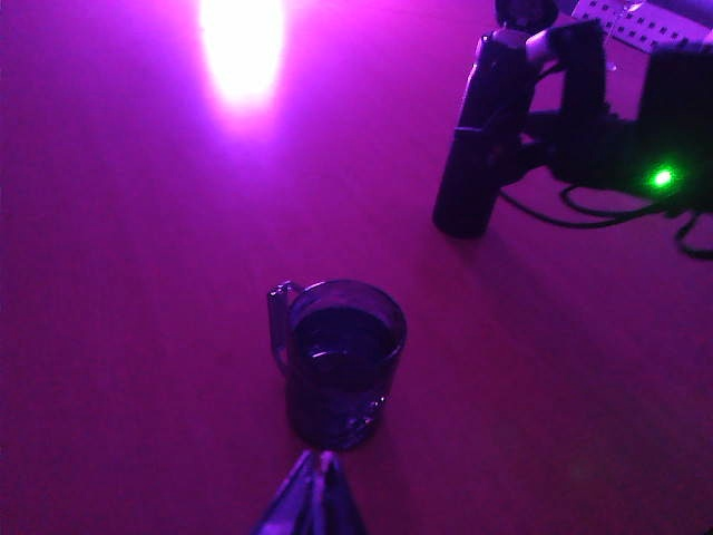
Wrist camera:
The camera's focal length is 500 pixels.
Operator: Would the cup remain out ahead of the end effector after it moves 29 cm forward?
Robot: Nope.
